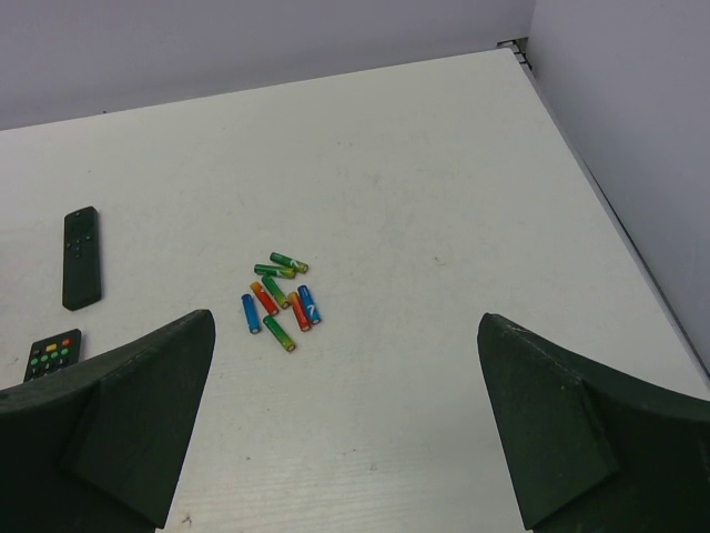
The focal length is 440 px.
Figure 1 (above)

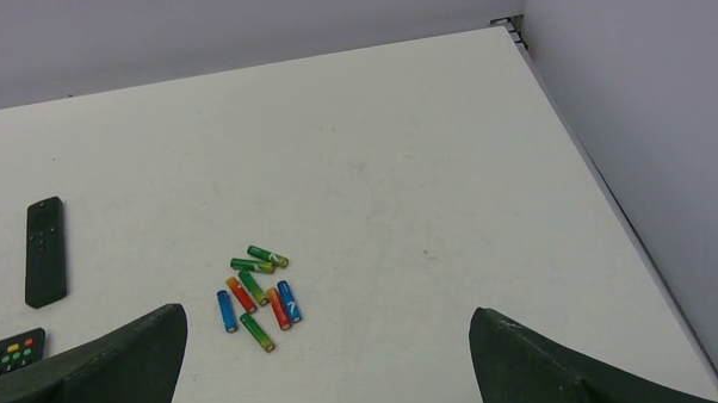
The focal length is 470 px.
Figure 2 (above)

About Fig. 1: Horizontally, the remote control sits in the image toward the left.
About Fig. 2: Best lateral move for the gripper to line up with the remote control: left.
